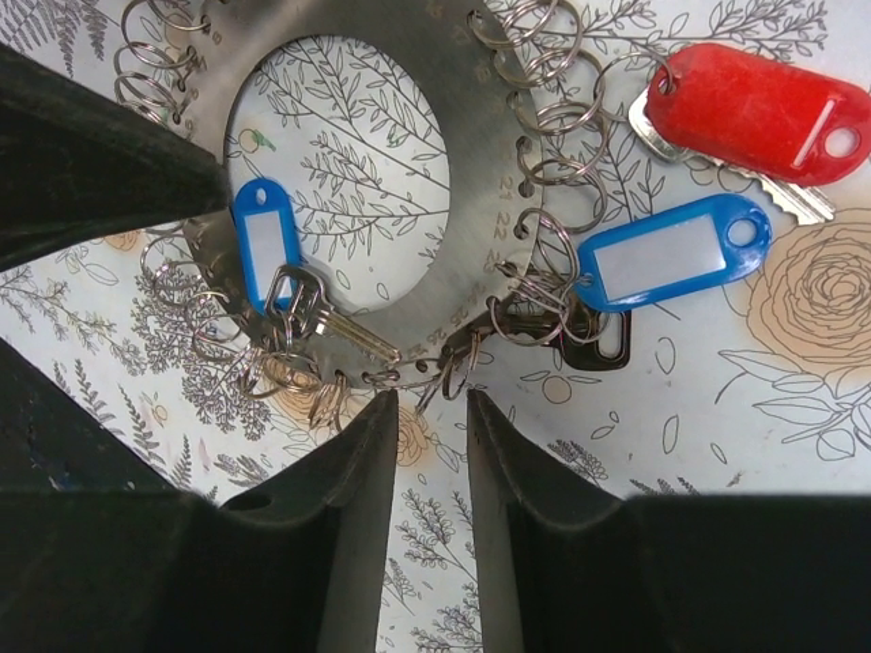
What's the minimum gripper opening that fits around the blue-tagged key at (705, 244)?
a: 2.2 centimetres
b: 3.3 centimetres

a

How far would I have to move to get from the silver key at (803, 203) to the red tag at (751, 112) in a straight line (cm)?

2.6 centimetres.

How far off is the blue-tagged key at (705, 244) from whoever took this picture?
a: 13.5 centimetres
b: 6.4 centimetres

a

